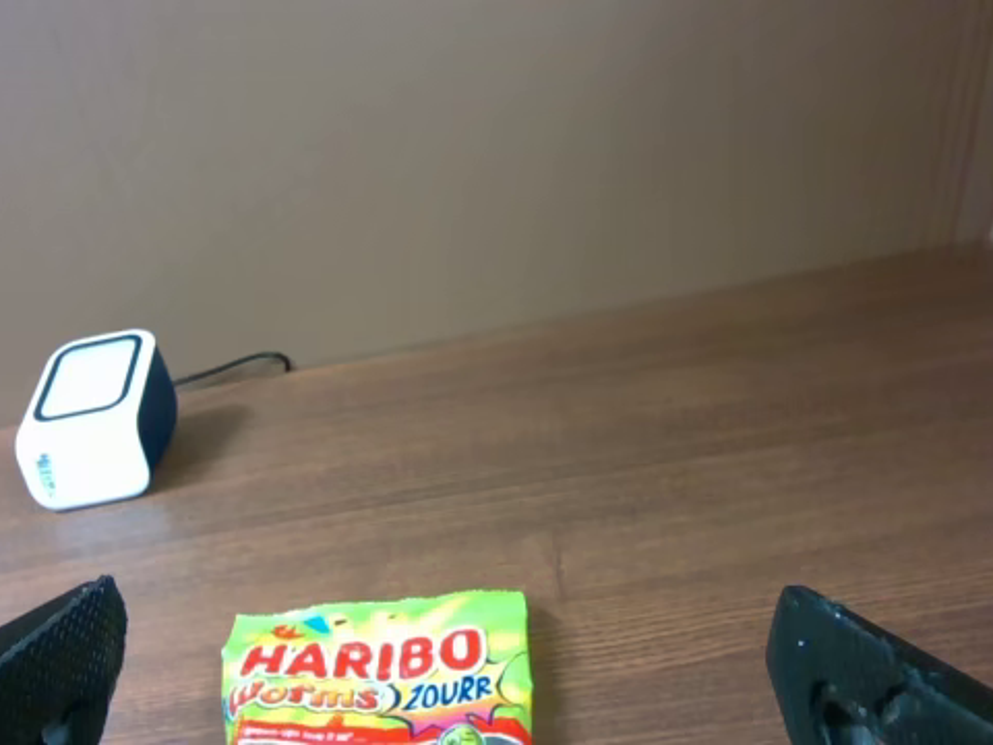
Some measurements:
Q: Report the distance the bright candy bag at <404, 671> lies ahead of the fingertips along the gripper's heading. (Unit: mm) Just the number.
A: 131
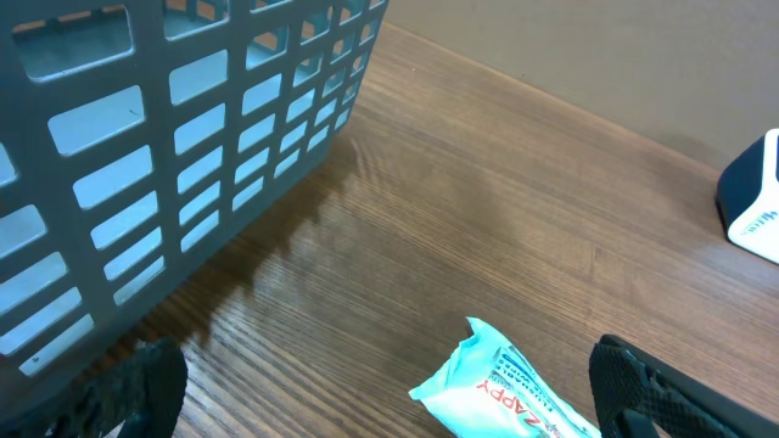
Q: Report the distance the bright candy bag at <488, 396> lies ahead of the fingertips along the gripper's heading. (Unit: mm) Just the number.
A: 61
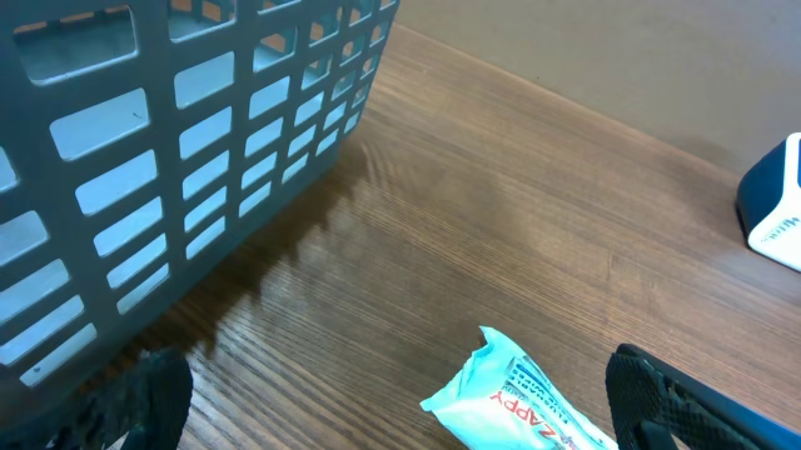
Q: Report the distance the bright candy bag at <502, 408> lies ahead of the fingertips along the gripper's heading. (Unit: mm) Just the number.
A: 62
